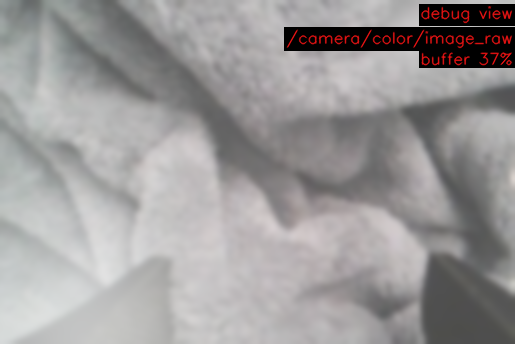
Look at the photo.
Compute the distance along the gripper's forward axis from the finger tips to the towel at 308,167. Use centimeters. 4.8 cm.
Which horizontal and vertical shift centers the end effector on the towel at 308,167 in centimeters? Right: 0.3 cm; up: 2.2 cm.
